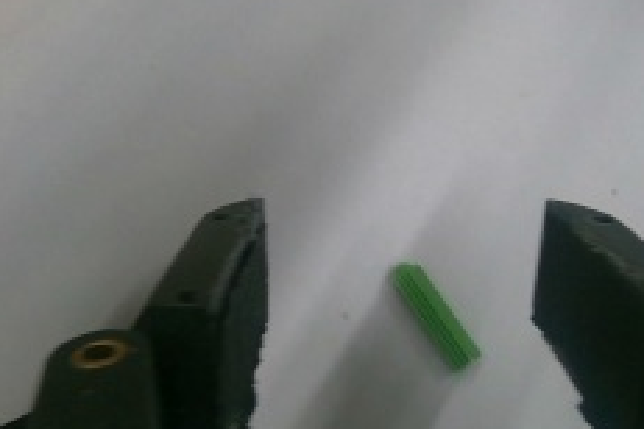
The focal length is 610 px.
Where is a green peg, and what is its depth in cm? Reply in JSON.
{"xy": [436, 316], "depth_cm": 13.4}
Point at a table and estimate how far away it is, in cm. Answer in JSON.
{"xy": [625, 43], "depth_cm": 16.9}
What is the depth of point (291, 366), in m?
0.13
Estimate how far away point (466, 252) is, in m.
0.14
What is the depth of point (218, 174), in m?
0.15
